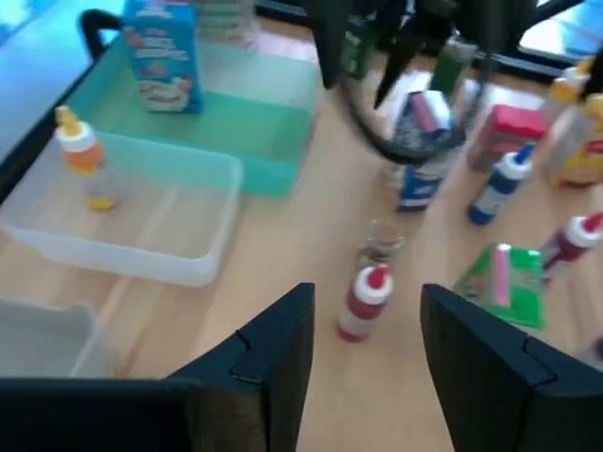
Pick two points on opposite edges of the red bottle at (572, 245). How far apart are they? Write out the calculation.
Physical size ≈ 3.2 cm
Opposite edges: (560, 229), (581, 256)
Size in pixels = √((581 − 560)² + (256 − 229)²) = 34 px
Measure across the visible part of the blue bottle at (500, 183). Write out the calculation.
Physical size ≈ 11.5 cm
Opposite edges: (471, 220), (533, 143)
Size in pixels = √((533 − 471)² + (220 − 143)²) = 99 px
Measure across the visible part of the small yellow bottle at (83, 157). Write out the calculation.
Physical size ≈ 3.3 cm
Opposite edges: (68, 165), (102, 148)
Size in pixels = √((102 − 68)² + (165 − 148)²) = 38 px
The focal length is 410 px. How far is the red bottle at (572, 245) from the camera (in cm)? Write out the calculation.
Depth = focal length × physical size / size in pixels = 410 × 3.2 / 34 = 38.6 cm
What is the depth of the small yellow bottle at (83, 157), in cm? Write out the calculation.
Depth = focal length × physical size / size in pixels = 410 × 3.3 / 38 = 35.6 cm
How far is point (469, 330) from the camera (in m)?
0.076
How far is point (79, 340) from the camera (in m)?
0.351
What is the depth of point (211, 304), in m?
0.392
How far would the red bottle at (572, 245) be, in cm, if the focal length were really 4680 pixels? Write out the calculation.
Depth = focal length × physical size / size in pixels = 4680 × 3.2 / 34 = 440.5 cm
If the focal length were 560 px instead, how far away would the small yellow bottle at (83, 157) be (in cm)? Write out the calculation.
Depth = focal length × physical size / size in pixels = 560 × 3.3 / 38 = 48.6 cm
